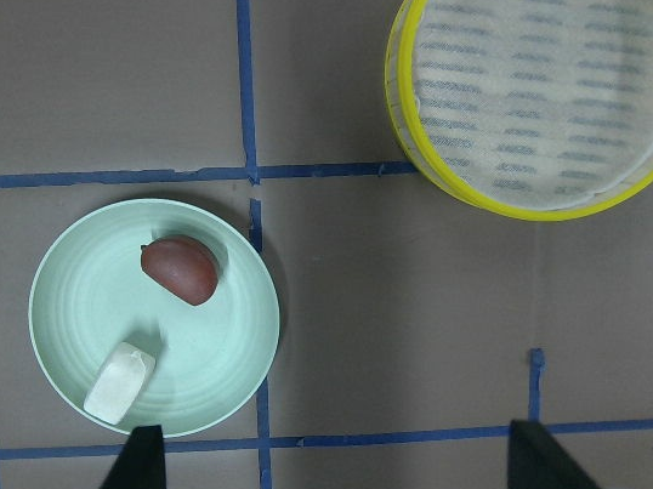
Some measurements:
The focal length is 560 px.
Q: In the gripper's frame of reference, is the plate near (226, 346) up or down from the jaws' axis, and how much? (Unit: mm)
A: down 72 millimeters
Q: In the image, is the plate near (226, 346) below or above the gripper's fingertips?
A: above
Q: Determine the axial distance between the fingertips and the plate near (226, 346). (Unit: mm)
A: 315 millimeters
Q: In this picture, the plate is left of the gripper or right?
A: left
